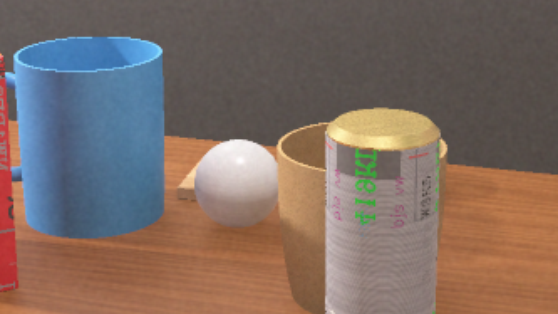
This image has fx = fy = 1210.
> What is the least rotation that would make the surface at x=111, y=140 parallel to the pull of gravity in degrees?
About 1 deg
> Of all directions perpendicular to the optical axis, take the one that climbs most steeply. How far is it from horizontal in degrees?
About 71 deg
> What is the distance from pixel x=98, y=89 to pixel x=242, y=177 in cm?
About 10.4 centimeters
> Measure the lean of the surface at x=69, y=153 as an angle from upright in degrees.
About 1 deg
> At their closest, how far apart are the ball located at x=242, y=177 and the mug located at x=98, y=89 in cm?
About 2.5 centimeters
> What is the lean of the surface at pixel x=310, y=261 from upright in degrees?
About 6 deg
